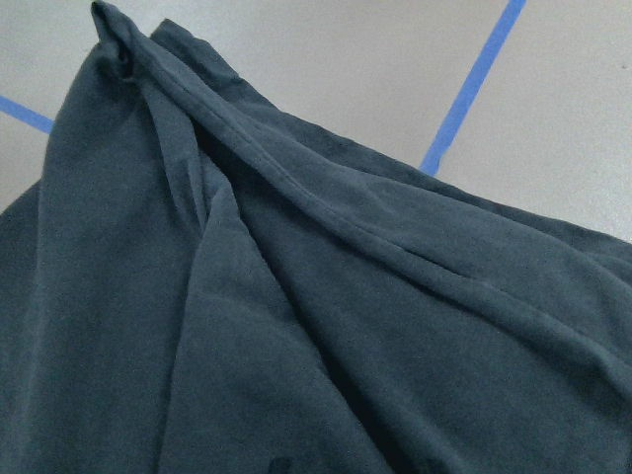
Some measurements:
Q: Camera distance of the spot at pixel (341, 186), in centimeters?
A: Close to 22.3 centimeters.
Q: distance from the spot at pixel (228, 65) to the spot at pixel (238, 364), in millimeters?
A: 191 millimeters
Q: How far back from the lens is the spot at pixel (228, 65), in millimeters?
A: The depth is 278 millimeters.
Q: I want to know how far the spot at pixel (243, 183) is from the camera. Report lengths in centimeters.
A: It's about 23.2 centimeters away.
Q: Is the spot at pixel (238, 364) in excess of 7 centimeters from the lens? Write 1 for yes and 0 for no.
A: 1
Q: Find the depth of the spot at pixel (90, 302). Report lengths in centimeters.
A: Its depth is about 20.0 centimeters.
